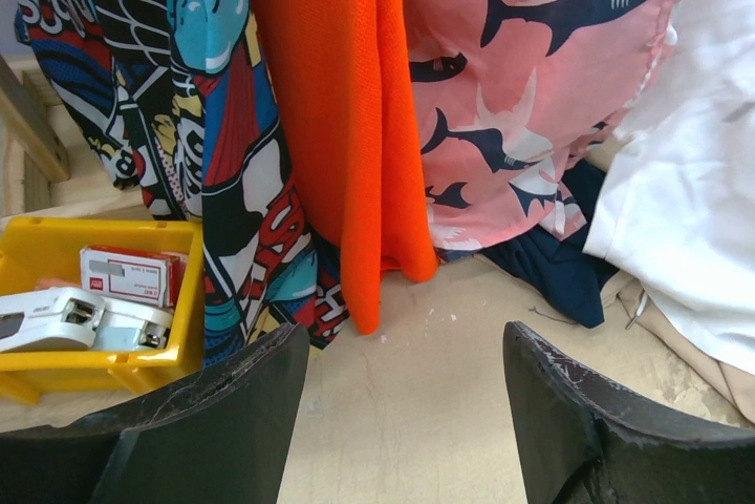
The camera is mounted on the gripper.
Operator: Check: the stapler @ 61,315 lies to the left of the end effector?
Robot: yep
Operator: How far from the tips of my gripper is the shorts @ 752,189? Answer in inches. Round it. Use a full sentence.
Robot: From the end effector fingertips to the shorts @ 752,189 it is 16in.
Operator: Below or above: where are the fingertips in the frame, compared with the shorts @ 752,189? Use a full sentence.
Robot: In the frame, the fingertips are below the shorts @ 752,189.
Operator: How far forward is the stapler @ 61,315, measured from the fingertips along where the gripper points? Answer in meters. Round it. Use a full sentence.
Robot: The axial distance from the jaws to the stapler @ 61,315 is 0.08m.
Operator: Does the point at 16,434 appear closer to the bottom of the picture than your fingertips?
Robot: Yep.
